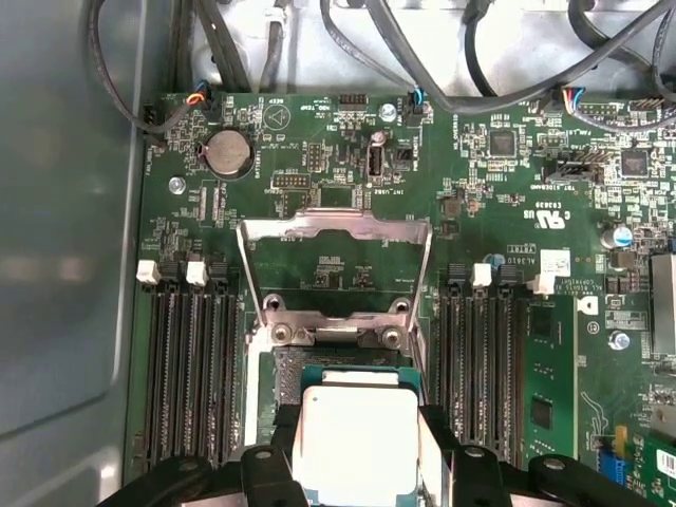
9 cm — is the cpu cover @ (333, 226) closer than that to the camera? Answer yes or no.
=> No.
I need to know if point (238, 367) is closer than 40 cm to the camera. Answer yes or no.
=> Yes.
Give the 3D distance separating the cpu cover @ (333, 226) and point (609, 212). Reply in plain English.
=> About 12.2 cm.
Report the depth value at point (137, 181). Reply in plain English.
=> Somewhere near 18.8 cm.
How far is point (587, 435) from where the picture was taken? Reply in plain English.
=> That's 17.5 cm.
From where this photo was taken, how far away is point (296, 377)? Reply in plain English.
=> About 17.5 cm.
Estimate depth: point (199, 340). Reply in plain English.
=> The depth is 18.1 cm.
